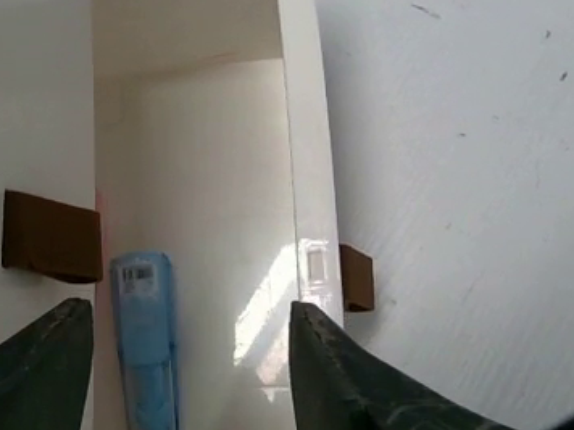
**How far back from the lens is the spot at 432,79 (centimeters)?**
roughly 30.4 centimeters

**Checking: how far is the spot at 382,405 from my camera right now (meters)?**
roughly 0.086 meters

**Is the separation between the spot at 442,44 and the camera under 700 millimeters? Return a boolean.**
true

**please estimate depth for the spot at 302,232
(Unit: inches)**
roughly 8.3 inches

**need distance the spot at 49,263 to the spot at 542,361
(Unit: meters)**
roughly 0.201 meters

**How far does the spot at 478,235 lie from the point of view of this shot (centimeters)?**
roughly 28.2 centimeters

